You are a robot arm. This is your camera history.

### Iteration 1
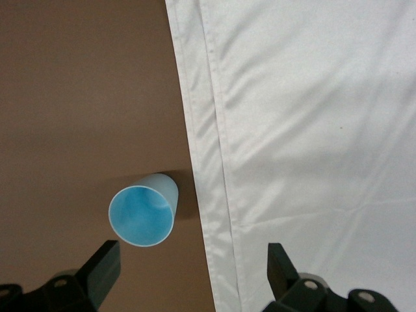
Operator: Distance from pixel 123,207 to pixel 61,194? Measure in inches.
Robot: approx. 5.0 inches
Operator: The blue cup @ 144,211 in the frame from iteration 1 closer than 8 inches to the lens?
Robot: no

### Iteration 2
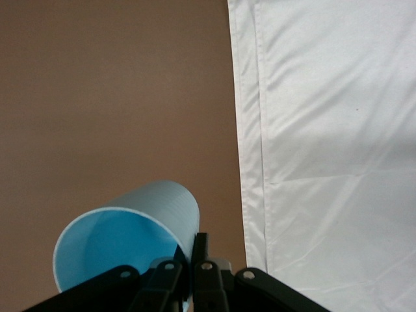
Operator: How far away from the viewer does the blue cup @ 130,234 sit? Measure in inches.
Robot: approx. 7.7 inches
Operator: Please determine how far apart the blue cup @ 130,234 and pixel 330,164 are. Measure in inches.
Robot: approx. 14.9 inches
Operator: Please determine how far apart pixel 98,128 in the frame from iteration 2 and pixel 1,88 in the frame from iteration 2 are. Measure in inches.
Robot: approx. 8.4 inches
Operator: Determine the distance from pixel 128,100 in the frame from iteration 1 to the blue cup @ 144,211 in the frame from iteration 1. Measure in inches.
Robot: approx. 6.1 inches
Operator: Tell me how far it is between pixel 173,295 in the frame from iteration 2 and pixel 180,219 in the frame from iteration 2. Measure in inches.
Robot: approx. 1.9 inches
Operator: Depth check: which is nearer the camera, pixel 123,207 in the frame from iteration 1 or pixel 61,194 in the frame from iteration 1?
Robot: pixel 123,207 in the frame from iteration 1
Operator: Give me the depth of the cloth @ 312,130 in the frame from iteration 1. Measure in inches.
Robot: approx. 13.0 inches
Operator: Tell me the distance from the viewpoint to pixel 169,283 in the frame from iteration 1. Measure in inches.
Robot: approx. 15.9 inches
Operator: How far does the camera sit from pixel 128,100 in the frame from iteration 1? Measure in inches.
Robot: approx. 13.3 inches
